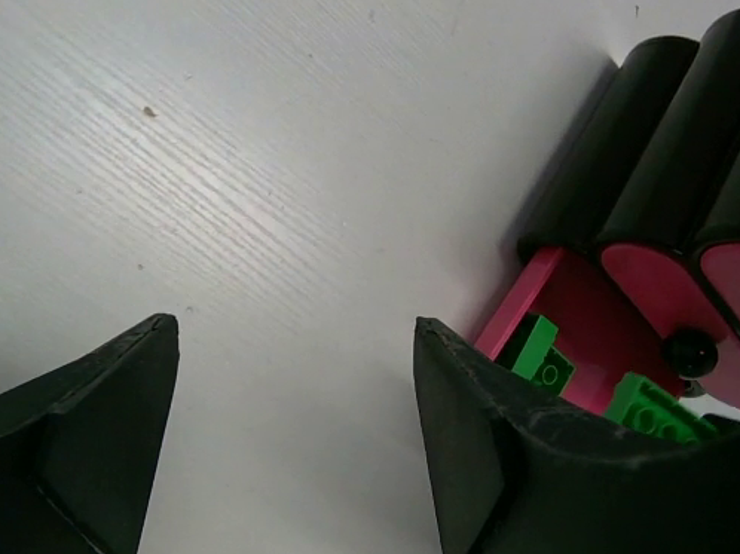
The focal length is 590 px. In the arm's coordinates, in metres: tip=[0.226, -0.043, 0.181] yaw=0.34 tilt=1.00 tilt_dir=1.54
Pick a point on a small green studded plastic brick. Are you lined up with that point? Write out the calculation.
Small green studded plastic brick: pixel (644, 407)
Where the gripper would land if lowered straight down: (142, 302)
Offset right in the picture ≈ 0.186 m
Offset up in the picture ≈ -0.045 m
Picture right, in the arm's axes = (cos(yaw), sin(yaw)) = (cos(0.34), sin(0.34)) = (0.943, 0.333)
Picture up, in the arm's axes = (-sin(yaw), cos(yaw)) = (-0.333, 0.943)
Move = offset right × picture right + offset up × picture up = 0.186 × (0.943, 0.333) + (-0.045) × (-0.333, 0.943) = (0.190, 0.020) m
New position = tip + move = (0.226, -0.043) + (0.190, 0.020) = (0.416, -0.023) m
Distance to move = √(0.190² + 0.020²) = 0.191 m
Lined up (within 0.02 m)? 0.191 ≥ 0.02, so no
